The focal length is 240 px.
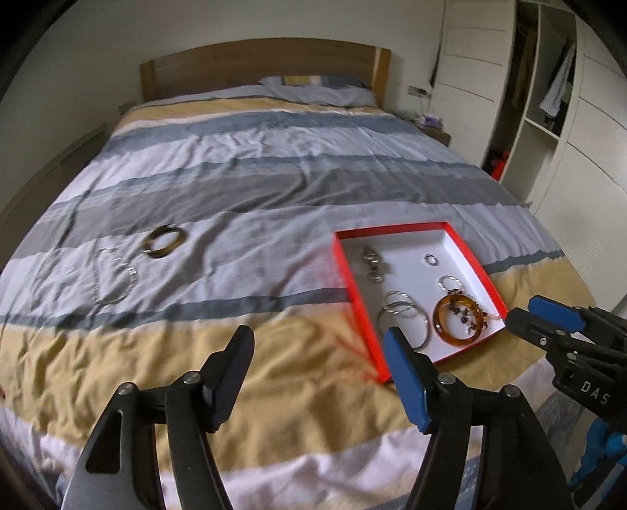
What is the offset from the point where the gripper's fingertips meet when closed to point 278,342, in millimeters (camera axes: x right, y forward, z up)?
(-42, 115, -45)

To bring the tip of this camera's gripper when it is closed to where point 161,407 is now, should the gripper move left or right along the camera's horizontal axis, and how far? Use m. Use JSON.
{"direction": "left", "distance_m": 0.052}

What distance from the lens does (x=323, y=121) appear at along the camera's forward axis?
917mm

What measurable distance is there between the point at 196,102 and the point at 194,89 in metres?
0.38

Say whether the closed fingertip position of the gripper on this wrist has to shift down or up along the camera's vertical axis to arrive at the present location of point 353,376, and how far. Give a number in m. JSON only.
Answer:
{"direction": "down", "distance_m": 0.077}

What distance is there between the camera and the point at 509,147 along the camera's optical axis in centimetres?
122.2

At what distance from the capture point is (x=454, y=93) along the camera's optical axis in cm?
129.3

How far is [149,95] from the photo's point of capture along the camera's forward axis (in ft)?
3.60

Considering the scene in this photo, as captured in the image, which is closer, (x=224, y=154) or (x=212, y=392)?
(x=212, y=392)

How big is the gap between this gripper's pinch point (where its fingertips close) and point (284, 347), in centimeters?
12.5

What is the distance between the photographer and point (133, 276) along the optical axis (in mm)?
285

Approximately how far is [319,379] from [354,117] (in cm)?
118.9

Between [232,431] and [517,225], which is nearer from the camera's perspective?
[232,431]

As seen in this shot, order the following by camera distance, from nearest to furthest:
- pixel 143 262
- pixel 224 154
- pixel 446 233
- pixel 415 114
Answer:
pixel 143 262 < pixel 446 233 < pixel 224 154 < pixel 415 114

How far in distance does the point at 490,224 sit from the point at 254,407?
0.56 m

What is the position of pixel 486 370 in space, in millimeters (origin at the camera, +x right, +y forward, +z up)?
(208, 226, -129)

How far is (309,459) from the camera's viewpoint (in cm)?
16.6

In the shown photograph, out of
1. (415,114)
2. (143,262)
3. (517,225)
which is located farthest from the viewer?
(415,114)

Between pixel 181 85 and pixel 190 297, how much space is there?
1762 mm

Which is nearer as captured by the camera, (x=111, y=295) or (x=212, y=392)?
(x=212, y=392)

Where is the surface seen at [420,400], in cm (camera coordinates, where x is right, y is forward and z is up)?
(3.3, 6.4, -4.3)

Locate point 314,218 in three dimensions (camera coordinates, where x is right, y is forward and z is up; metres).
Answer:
(-0.006, 0.405, 0.082)

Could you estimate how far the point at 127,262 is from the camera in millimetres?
301

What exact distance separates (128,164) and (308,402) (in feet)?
2.91

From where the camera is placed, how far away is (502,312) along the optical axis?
26.3cm

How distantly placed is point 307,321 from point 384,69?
6.394 feet

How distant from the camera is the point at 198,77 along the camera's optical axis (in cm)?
113.5
